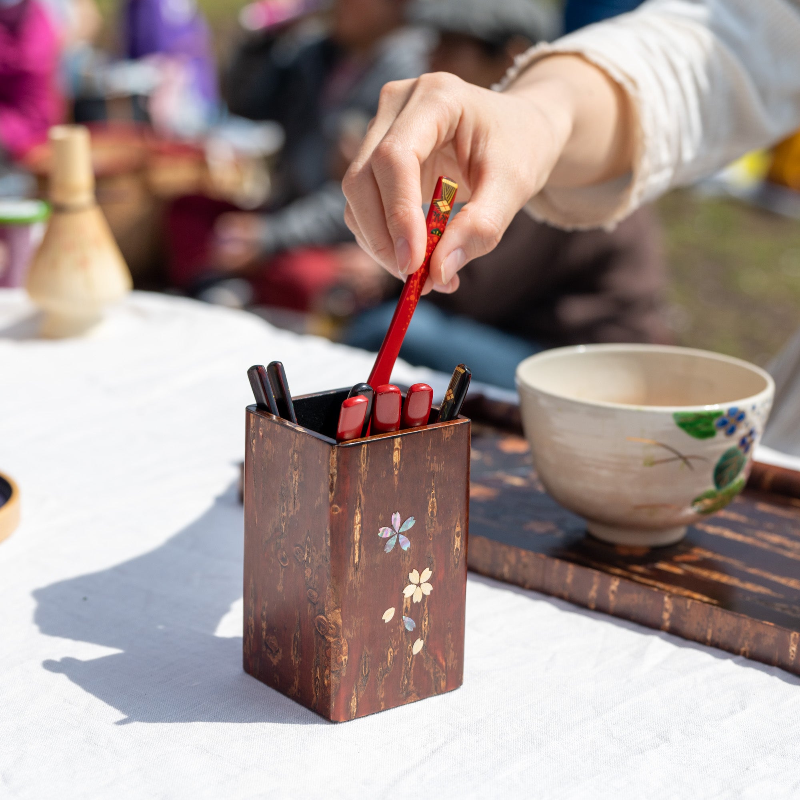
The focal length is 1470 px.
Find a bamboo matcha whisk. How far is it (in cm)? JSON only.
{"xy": [75, 243], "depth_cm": 92.3}
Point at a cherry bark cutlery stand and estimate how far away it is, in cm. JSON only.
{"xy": [353, 559], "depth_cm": 51.1}
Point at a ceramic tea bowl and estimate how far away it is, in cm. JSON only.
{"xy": [643, 433], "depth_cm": 59.4}
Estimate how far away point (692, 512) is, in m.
0.61
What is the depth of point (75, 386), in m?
0.86
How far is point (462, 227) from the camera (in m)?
0.55
